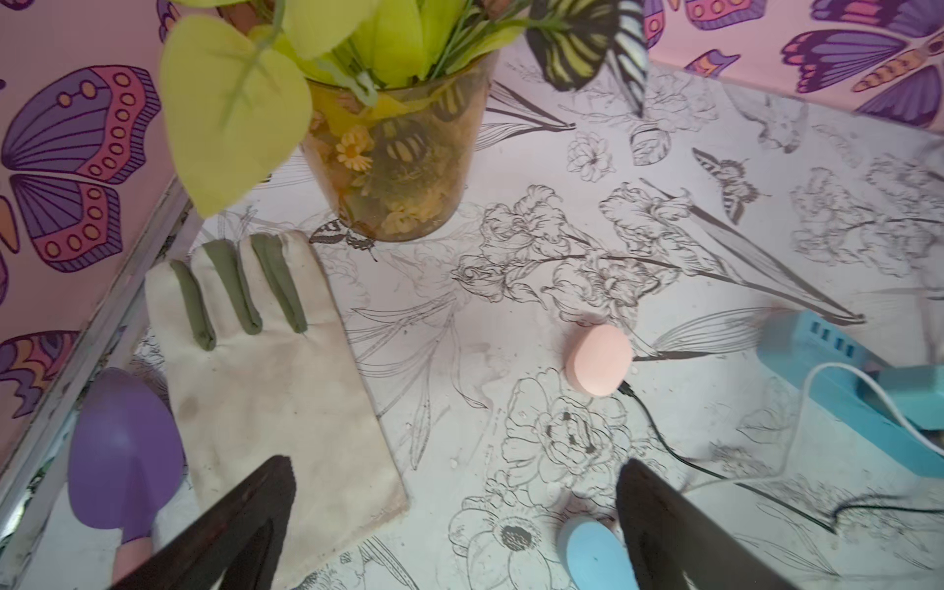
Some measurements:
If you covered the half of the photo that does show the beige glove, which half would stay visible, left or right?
Right

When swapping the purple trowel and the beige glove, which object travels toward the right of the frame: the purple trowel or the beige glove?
The purple trowel

